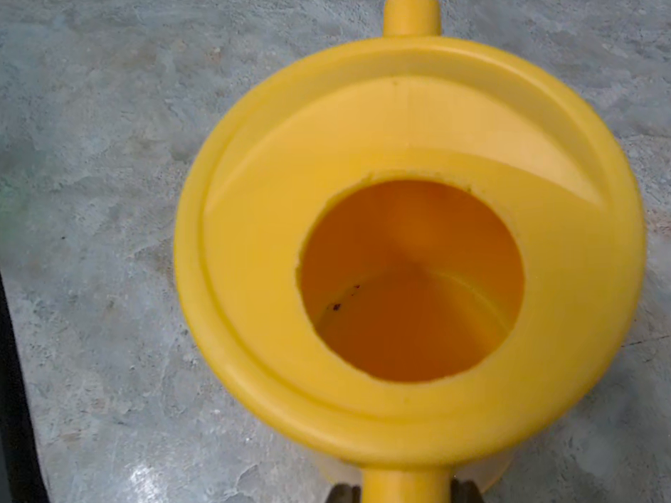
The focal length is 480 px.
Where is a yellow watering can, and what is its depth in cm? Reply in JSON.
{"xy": [329, 181], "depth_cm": 10.1}
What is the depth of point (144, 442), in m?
0.184
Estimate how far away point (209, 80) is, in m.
0.281
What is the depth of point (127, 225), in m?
0.232
